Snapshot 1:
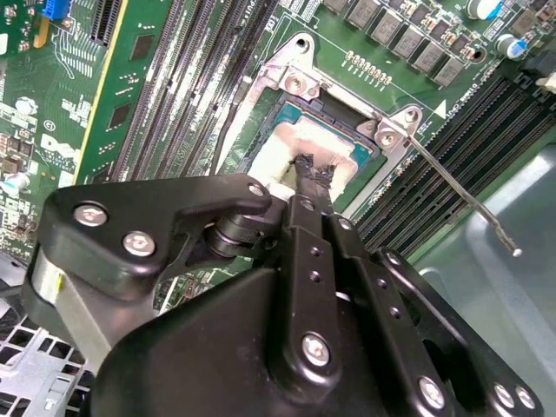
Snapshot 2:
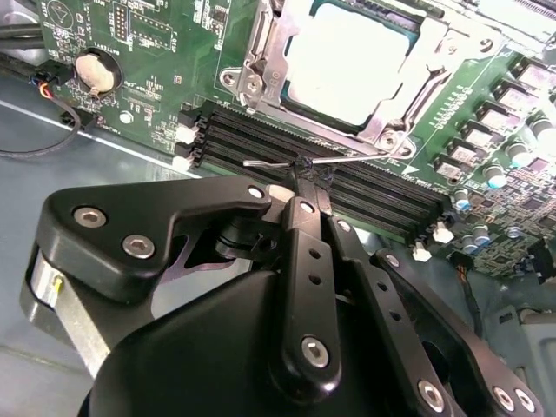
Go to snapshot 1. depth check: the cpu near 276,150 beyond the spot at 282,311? yes
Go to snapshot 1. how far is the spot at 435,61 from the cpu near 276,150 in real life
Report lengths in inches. approximately 2.8 inches
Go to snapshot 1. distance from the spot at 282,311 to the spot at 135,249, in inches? approximately 1.3 inches
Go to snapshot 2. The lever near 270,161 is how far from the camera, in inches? approximately 7.6 inches
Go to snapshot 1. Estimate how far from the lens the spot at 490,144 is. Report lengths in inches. approximately 5.9 inches
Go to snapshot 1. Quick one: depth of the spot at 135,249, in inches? approximately 2.7 inches
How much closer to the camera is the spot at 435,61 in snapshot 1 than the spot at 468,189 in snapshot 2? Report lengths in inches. 2.0 inches
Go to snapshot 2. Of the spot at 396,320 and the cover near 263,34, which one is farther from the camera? the cover near 263,34
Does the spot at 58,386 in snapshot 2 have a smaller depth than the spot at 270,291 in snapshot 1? no
